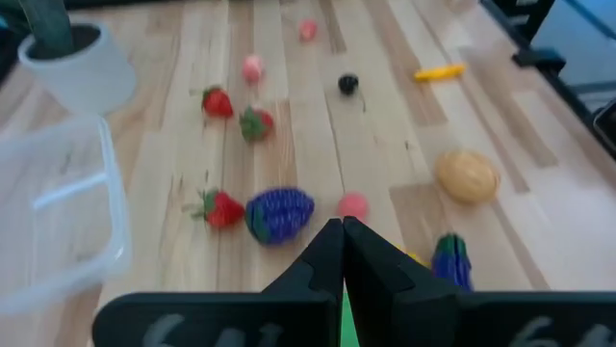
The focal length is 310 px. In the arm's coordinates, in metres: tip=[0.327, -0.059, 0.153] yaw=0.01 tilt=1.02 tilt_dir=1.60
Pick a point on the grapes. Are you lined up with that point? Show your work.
Grapes: at (279, 214)
Where the gripper would land if it went straight down: (332, 334)
Gap right in the picture ~ -0.039 m
Gap up in the picture ~ 0.078 m
Picture right, in the arm's axes = (cos(yaw), sin(yaw)) = (cos(0.01), sin(0.01)) = (1.000, 0.010)
Picture up, in the arm's axes = (-sin(yaw), cos(yaw)) = (-0.010, 1.000)
Move = gap right * picture right + gap up * picture up = -0.039 * (1.000, 0.010) + 0.078 * (-0.010, 1.000) = (-0.040, 0.078) m
Goal = tip + move = (0.327, -0.059) + (-0.040, 0.078) = (0.287, 0.019) m
Distance to move = sqrt((-0.040)**2 + 0.078**2) = 0.088 m
Lined up (within 0.02 m)? 0.088 >= 0.02, so no
